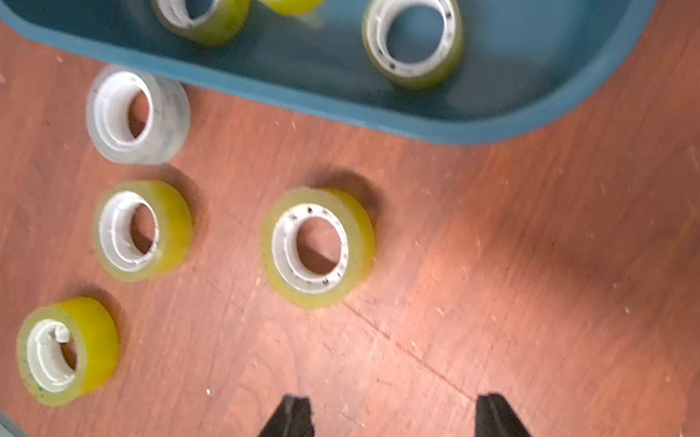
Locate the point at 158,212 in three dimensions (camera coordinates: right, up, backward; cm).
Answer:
(-8.9, 0.4, -21.2)

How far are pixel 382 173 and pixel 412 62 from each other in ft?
0.15

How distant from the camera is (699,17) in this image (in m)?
0.14

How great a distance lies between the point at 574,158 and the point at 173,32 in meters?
0.19

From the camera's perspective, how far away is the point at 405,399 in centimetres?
19.0

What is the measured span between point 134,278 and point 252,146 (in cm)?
8.2

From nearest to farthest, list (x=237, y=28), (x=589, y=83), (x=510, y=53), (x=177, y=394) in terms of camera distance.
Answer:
(x=589, y=83) < (x=510, y=53) < (x=237, y=28) < (x=177, y=394)

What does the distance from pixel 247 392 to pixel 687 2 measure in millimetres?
247

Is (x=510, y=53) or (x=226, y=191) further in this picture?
(x=226, y=191)

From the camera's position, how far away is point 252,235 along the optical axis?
21.4cm

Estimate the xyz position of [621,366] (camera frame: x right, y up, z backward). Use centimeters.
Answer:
(10.7, -5.4, -15.6)

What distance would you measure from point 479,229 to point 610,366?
7.1cm

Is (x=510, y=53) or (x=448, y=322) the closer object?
(x=510, y=53)

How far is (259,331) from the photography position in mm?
215

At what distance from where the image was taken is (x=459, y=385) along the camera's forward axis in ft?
0.59

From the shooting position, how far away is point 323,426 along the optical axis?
0.21 m

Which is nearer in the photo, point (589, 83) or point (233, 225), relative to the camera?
point (589, 83)

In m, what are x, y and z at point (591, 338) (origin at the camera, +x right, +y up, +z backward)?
(0.096, -0.044, -0.160)

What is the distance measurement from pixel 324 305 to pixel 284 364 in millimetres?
46

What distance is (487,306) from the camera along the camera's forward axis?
17.4 cm

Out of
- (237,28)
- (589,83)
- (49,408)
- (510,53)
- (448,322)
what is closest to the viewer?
(589,83)

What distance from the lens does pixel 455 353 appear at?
0.591 feet

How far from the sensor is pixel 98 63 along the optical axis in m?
0.24
